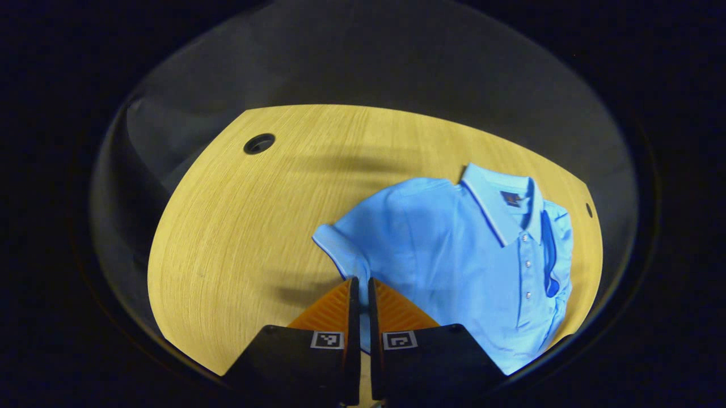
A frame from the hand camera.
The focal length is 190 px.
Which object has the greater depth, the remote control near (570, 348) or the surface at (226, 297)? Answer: Remote control not visible
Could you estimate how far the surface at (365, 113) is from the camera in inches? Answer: 10.7
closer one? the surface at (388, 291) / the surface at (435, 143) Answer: surface at (388, 291)
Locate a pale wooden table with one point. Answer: (239, 227)
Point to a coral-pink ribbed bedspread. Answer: Can't see any coral-pink ribbed bedspread
